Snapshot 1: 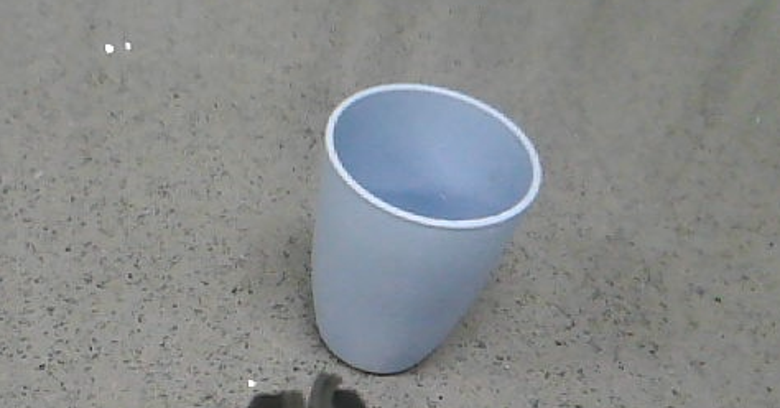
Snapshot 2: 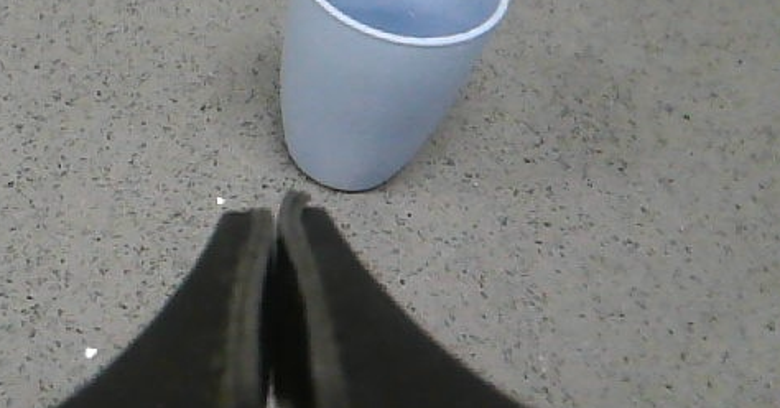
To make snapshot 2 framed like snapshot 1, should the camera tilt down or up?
up
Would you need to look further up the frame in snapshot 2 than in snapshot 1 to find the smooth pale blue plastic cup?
yes
